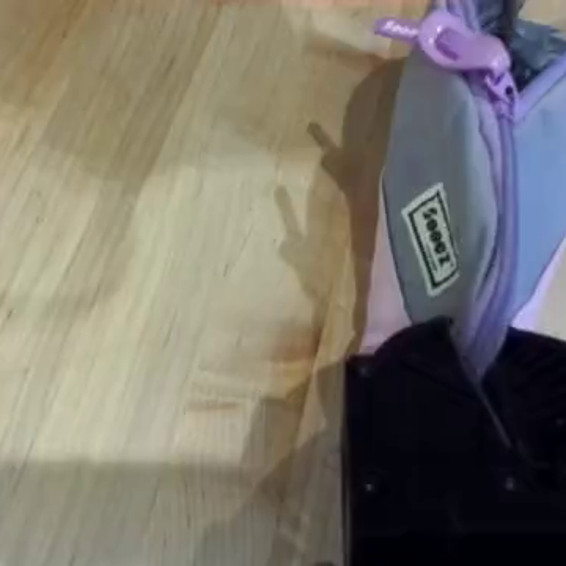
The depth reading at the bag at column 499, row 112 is 18.0 cm.
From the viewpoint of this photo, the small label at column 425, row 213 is 19.4 cm away.
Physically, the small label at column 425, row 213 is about 3.4 cm in length.
